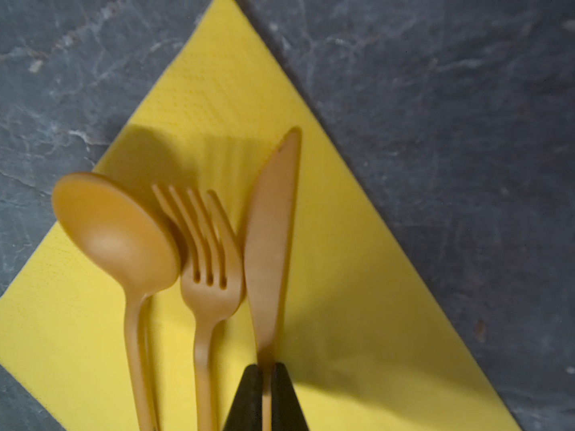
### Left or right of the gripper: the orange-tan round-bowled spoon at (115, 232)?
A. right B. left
B

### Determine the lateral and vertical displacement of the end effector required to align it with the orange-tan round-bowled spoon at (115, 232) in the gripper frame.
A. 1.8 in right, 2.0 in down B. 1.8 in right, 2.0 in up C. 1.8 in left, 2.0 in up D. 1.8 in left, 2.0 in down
C

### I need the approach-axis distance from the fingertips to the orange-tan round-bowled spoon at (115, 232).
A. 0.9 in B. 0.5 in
B

